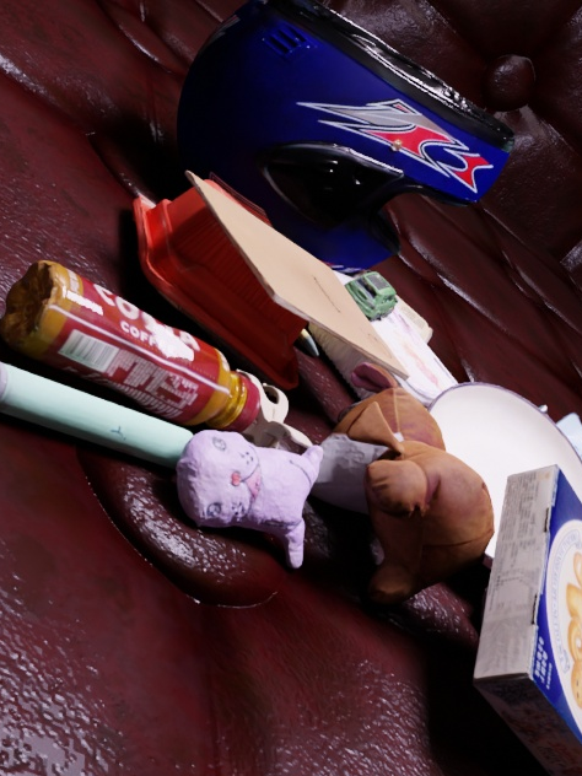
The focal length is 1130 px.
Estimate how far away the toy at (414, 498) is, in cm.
83.2
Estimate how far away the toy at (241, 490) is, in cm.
70.9
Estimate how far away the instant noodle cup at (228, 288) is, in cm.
94.2
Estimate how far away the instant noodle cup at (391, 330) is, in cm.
111.9
